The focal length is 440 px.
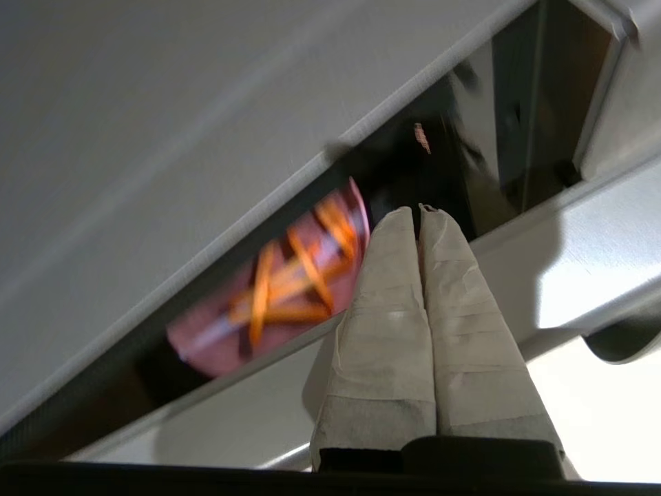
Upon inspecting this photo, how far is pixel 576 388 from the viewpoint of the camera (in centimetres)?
32.5

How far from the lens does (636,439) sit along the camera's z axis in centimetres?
30.5

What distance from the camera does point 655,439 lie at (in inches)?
11.83

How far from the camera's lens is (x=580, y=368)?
12.82 inches

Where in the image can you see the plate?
(275, 297)
